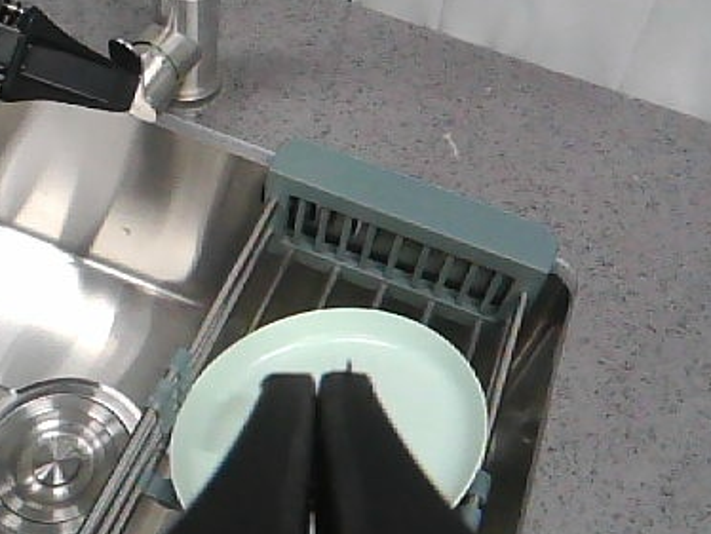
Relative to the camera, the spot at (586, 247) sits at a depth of 610 millimeters.
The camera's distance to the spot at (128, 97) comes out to 528 millimeters.
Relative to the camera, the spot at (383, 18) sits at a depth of 713 millimeters.
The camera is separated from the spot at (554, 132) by 666 millimeters.
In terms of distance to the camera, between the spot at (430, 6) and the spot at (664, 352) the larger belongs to the spot at (430, 6).
